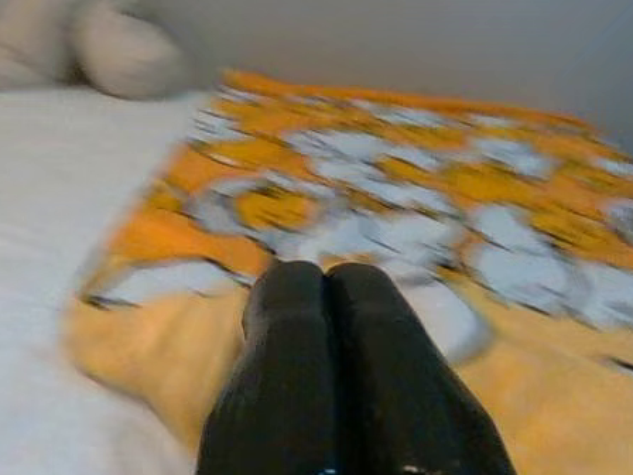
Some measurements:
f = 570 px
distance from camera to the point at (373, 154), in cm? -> approximately 86.4 centimeters
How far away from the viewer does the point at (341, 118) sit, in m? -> approximately 1.023 meters
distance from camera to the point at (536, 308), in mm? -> approximately 511 millimeters
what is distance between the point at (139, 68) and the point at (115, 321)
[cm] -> approximately 74.6 centimeters
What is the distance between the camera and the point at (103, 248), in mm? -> approximately 532 millimeters
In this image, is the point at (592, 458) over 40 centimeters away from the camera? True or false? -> false
